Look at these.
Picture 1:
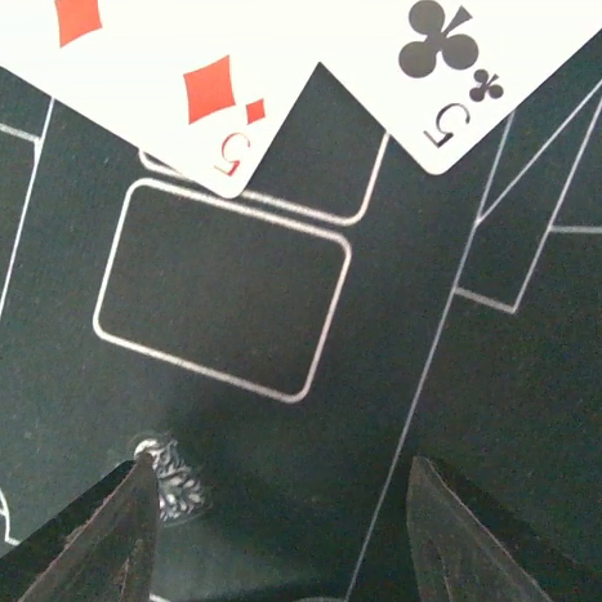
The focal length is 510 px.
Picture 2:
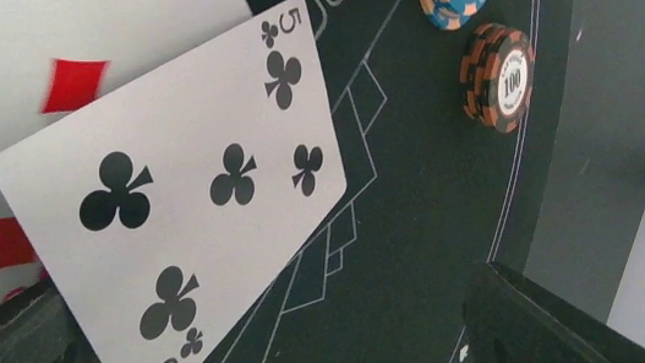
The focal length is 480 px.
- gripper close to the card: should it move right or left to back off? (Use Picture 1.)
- Left.
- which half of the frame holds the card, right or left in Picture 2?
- Left.
